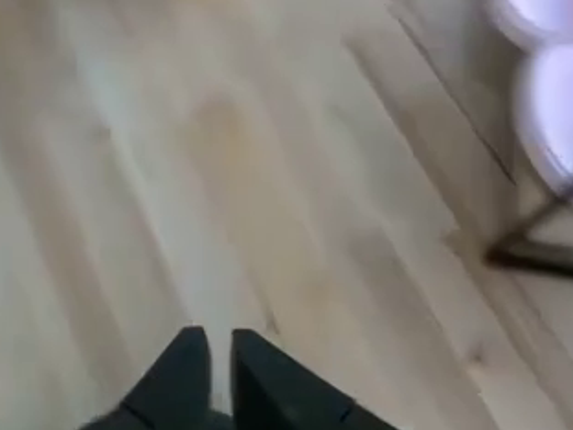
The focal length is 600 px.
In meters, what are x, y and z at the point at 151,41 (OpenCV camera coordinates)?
(-0.100, -0.128, 0.438)

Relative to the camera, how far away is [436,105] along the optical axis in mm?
435

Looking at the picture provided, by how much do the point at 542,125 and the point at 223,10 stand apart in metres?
0.235

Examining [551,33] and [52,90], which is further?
[52,90]

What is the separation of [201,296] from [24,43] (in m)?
0.238

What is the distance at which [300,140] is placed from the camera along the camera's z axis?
1.364 ft

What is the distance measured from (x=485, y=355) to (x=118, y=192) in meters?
0.246

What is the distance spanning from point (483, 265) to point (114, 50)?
0.290m

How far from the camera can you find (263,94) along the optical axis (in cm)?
42.8

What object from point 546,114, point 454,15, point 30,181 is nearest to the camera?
point 546,114

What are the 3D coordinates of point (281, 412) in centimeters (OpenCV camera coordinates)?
(-0.1, 2.5, 7.6)

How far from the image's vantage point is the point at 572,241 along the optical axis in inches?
13.89

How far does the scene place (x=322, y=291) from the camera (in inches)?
14.78

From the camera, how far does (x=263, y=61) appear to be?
438 millimetres

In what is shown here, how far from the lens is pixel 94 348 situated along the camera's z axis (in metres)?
0.347

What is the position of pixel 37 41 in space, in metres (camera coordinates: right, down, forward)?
(-0.186, -0.131, 0.431)

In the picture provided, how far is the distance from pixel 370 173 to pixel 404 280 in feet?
0.243

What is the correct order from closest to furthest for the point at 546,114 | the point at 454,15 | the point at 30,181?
the point at 546,114 < the point at 30,181 < the point at 454,15

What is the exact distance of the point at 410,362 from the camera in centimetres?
36.4

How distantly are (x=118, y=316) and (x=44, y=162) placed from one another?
0.123m

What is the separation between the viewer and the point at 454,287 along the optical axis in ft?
1.261

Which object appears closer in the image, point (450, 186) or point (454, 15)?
point (450, 186)

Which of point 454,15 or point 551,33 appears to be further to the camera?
point 454,15
